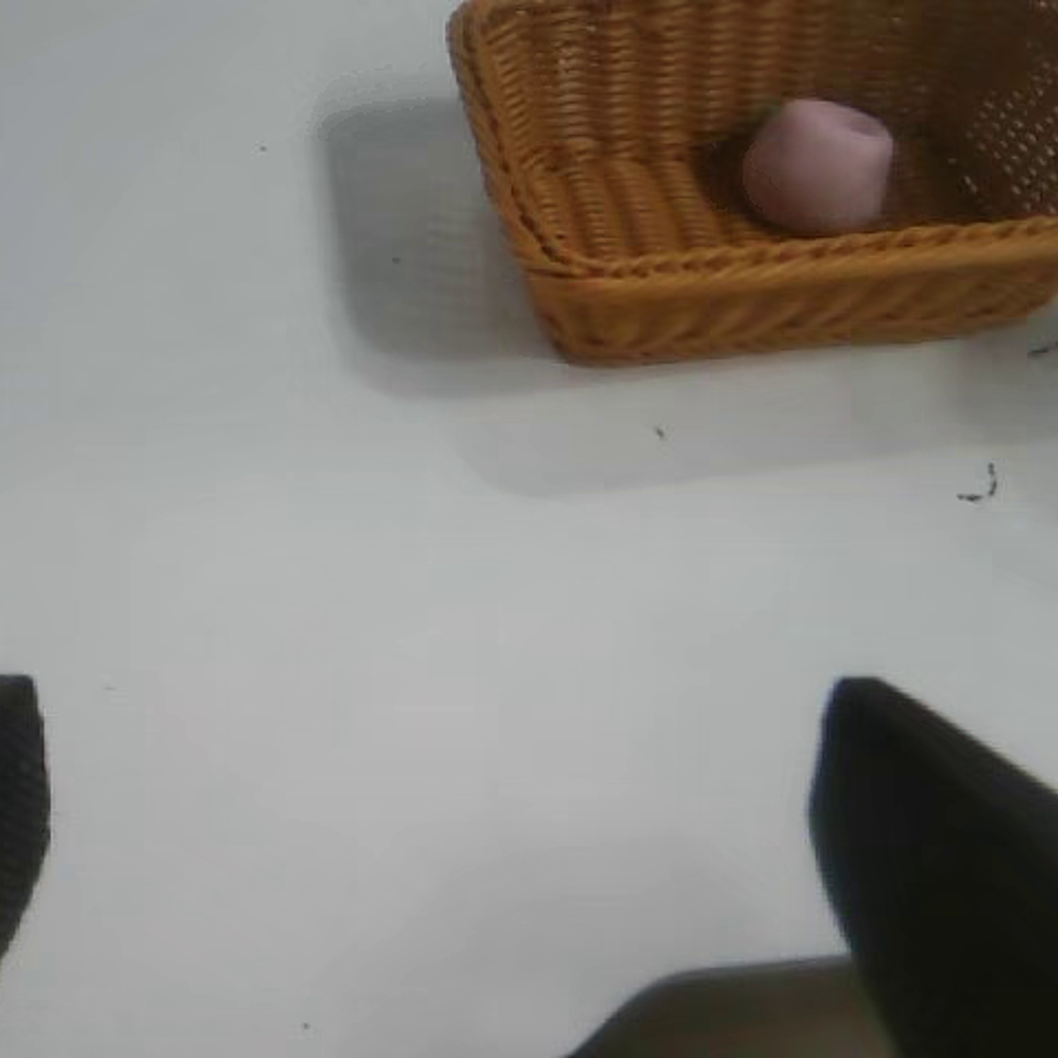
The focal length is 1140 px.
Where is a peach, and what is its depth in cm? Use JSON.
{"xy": [818, 166], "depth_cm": 45.4}
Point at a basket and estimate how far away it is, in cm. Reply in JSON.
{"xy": [715, 298], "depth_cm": 38.4}
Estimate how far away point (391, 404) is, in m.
0.42
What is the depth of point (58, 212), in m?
0.48
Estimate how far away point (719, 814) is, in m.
0.34
